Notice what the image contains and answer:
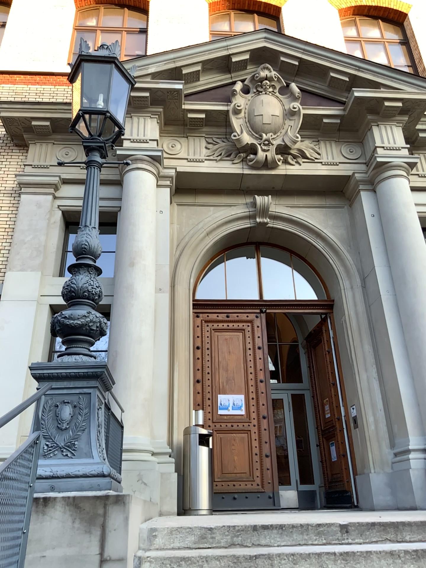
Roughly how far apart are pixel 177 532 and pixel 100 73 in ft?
12.2

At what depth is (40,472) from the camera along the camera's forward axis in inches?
91.0

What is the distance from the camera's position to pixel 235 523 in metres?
2.97

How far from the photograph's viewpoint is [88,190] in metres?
3.73

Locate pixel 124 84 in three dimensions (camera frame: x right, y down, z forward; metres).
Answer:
(-0.85, -1.88, 4.57)

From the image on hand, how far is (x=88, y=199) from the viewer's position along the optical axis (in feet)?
12.2

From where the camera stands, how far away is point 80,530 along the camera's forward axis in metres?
2.38

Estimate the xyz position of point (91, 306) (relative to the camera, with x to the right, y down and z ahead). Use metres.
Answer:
(-0.85, 0.20, 3.30)

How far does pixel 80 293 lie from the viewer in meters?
3.32

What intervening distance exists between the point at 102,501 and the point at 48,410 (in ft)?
1.90

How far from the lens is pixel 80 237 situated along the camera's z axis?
11.5ft

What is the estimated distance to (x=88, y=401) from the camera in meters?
2.93

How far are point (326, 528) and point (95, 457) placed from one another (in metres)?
1.54

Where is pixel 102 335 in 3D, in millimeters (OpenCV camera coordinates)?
(-762, 394, 3264)

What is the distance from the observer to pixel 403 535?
300 cm
